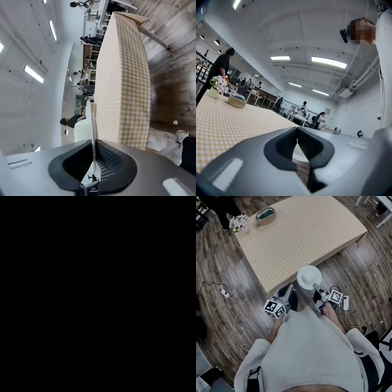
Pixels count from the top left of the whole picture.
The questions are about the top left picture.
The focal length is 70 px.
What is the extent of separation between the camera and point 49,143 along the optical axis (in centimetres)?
296.3

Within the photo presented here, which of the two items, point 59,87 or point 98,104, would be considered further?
point 59,87

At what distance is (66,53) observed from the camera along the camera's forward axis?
3.862 m

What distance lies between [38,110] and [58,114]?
1150 millimetres

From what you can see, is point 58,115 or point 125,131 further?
point 58,115

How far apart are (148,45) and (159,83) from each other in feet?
2.314

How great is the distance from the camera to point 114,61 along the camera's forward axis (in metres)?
0.384

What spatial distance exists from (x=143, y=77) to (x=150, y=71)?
2.952 feet

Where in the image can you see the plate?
(93, 123)

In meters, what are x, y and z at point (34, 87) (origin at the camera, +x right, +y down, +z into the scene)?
(-2.979, -0.577, 2.674)

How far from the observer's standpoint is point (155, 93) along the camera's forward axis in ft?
2.729

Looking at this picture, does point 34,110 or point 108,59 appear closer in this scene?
point 108,59

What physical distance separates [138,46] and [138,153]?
0.503 meters

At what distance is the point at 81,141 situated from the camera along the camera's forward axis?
0.088 metres

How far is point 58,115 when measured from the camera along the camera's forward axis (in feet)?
10.978

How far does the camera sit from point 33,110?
264.7 cm

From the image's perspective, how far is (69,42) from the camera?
3.923 m

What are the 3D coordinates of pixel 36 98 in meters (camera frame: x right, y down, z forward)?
(-3.080, -0.038, 2.926)
